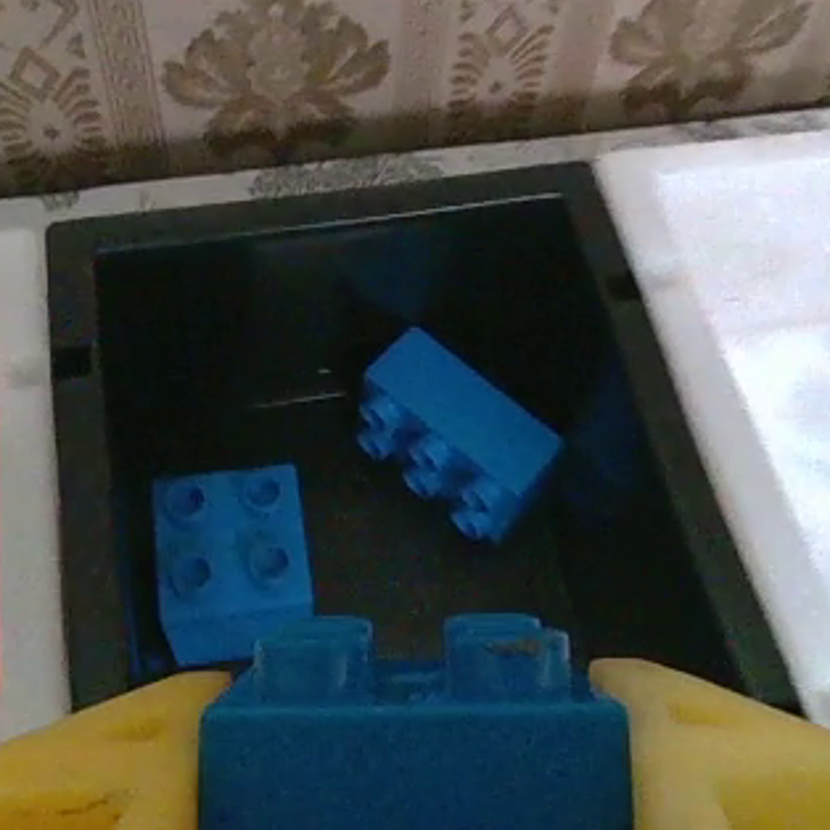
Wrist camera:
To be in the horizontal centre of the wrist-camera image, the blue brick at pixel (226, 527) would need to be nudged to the right.
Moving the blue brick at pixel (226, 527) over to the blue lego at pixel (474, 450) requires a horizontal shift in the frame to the right.
